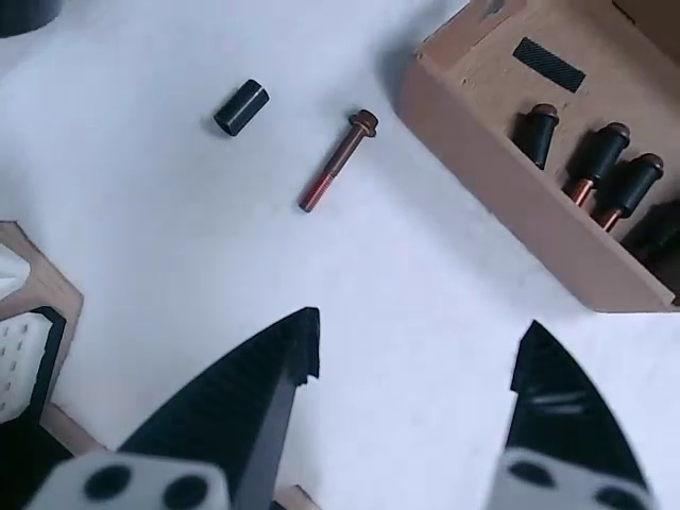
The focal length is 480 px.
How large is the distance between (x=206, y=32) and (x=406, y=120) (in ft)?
0.471

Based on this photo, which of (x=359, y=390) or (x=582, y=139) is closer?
(x=359, y=390)

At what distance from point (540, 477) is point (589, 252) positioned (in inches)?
8.56

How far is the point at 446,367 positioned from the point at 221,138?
200 millimetres

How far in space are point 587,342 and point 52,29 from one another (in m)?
0.397

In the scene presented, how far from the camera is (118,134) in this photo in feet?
0.976

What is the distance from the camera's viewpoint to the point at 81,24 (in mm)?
308

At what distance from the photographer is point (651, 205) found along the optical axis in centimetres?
32.2

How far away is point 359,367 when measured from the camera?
0.286 metres

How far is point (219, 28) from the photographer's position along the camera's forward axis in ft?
1.043

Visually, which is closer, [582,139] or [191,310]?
[191,310]

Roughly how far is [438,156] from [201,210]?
155 mm

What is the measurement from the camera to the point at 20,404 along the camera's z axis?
9.57 inches

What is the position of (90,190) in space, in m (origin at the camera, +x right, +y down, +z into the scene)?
(-0.156, -0.039, 0.289)

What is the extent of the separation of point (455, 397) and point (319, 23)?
0.855ft

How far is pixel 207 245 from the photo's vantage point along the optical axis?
290 mm

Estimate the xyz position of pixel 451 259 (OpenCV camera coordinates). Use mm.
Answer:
(65, 3, 305)

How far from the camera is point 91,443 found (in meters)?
0.261

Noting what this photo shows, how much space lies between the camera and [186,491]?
0.230ft

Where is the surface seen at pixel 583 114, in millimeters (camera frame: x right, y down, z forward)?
(163, -98, 334)
